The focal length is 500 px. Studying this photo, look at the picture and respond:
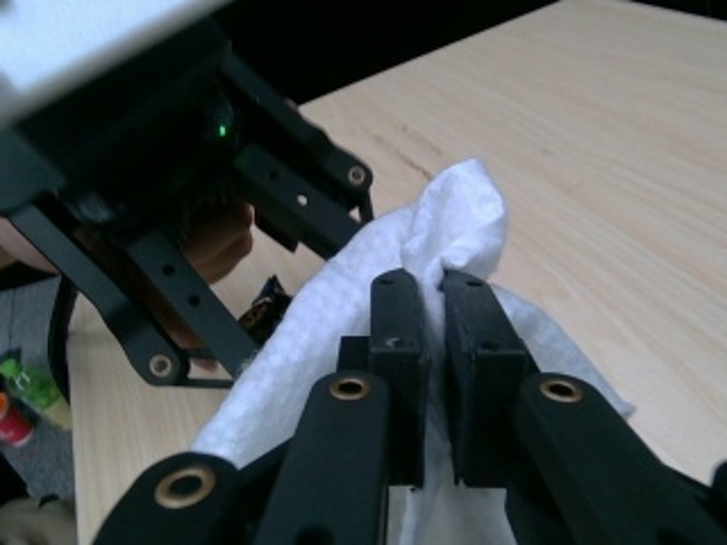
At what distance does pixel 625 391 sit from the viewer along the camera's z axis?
21.4 cm

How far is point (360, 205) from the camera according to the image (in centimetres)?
14.9

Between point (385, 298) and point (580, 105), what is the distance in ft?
1.23

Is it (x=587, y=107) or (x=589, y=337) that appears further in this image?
(x=587, y=107)

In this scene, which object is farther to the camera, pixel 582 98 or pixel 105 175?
pixel 582 98

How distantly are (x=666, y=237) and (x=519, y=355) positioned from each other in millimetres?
253

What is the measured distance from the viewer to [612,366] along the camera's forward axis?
224mm

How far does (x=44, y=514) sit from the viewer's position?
0.35 m

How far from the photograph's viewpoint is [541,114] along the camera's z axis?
392 mm

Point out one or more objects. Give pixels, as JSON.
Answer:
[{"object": "wipe", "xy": [446, 214]}]

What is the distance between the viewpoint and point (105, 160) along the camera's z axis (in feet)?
0.37

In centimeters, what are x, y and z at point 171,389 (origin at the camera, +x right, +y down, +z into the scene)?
(-10.3, 6.3, 26.9)

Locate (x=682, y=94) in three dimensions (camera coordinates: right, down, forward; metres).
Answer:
(0.247, -0.138, 0.373)

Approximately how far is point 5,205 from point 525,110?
0.38 m

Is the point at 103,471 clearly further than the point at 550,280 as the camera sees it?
No

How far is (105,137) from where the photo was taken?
104mm

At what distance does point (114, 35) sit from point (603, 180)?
0.31m

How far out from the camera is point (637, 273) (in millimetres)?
259
